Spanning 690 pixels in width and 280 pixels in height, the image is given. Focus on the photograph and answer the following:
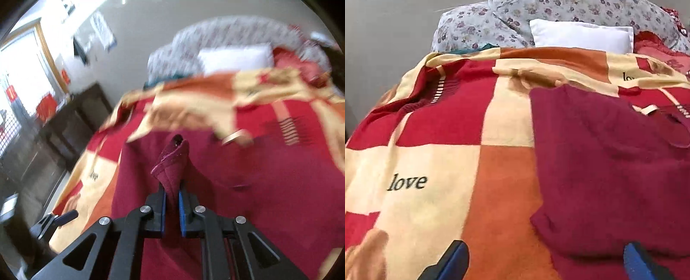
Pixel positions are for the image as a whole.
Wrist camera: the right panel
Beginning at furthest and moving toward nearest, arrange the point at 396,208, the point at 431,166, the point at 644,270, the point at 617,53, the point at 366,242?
the point at 617,53, the point at 431,166, the point at 396,208, the point at 366,242, the point at 644,270

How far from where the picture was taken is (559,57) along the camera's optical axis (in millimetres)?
488

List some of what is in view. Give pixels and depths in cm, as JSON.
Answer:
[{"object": "white pillow", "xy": [581, 35], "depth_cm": 74.3}, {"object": "dark red knit sweater", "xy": [649, 184], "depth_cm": 19.0}, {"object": "flowered quilt", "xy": [570, 9], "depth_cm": 79.0}]

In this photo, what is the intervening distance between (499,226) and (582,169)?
0.097m

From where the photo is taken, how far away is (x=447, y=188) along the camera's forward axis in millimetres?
209

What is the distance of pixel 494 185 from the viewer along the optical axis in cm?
21.3

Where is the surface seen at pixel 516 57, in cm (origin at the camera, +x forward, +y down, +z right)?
(47.3, -18.7, -0.5)

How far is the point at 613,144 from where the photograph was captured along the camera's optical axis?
23.0 centimetres

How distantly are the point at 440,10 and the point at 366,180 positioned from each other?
111.6 cm

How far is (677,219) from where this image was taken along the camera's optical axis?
0.161 m

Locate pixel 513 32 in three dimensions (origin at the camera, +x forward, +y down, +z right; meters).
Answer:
(0.821, -0.437, -0.027)

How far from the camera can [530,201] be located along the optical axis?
0.200 meters

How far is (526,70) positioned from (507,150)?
0.673ft

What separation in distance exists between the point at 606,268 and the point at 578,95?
0.206m

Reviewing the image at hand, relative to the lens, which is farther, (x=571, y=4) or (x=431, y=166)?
(x=571, y=4)

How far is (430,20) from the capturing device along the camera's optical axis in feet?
3.398

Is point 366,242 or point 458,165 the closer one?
point 366,242

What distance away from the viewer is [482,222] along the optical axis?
18.1 cm
